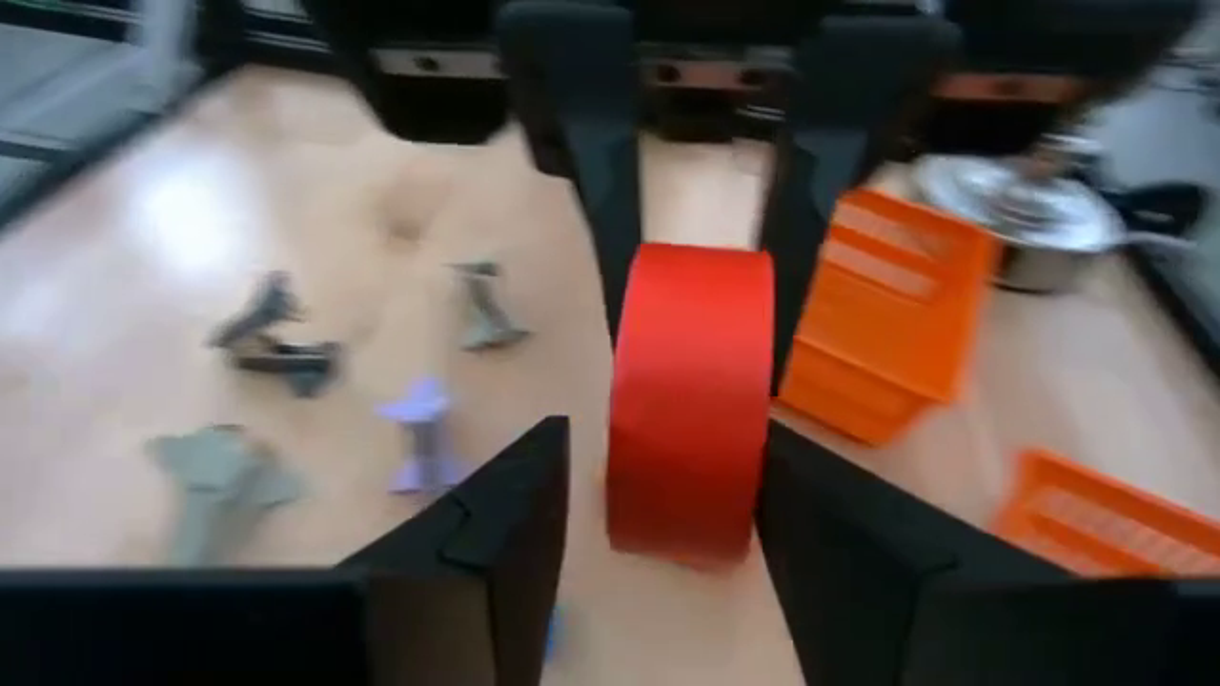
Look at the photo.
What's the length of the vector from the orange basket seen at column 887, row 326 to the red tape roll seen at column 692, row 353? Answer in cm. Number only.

31

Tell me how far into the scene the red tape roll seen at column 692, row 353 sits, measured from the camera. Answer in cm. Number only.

9

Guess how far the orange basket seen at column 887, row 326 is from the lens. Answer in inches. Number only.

14

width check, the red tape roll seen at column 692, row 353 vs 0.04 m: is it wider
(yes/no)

No.

